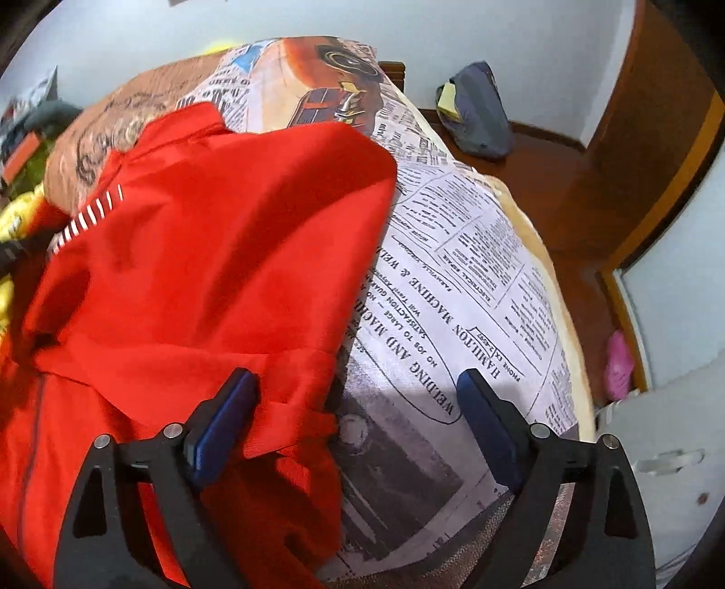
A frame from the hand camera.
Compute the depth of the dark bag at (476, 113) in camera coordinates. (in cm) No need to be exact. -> 91 centimeters
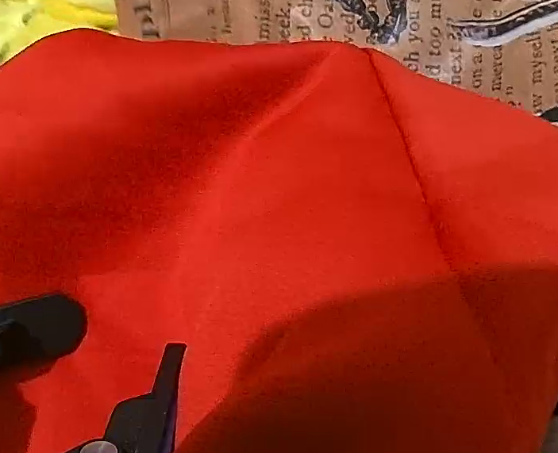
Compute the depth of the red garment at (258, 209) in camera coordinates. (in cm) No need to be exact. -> 12 centimeters
